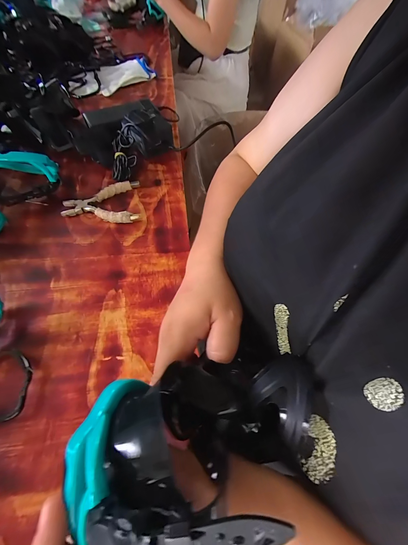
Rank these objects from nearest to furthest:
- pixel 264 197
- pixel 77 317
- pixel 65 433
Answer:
pixel 264 197
pixel 65 433
pixel 77 317

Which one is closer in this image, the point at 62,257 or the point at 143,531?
the point at 143,531

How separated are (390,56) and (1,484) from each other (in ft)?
1.490

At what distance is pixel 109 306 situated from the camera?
0.309 meters

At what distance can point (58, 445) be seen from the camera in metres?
0.233

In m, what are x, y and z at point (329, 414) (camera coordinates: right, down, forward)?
(0.073, 0.083, 0.135)

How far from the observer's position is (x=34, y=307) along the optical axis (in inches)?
12.08

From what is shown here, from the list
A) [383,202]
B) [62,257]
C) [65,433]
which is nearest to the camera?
[383,202]

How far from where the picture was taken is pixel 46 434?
0.779ft

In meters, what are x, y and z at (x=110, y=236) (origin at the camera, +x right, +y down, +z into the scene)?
(-0.149, -0.058, 0.368)

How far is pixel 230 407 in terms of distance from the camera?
5.88 inches

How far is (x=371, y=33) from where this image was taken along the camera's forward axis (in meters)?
0.157

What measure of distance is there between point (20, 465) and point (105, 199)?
364mm

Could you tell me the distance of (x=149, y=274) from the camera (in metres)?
0.336

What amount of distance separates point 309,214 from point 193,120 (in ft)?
3.160

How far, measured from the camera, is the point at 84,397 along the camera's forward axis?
0.837ft

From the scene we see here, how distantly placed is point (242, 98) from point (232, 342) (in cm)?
115.7

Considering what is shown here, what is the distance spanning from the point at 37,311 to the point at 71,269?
0.069 meters

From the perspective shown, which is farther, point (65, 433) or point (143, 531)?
point (65, 433)

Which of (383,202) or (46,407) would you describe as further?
(46,407)

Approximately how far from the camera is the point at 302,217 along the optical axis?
0.165 metres

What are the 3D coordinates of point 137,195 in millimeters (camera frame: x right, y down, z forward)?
(-118, -138, 414)

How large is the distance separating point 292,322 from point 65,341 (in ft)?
0.873
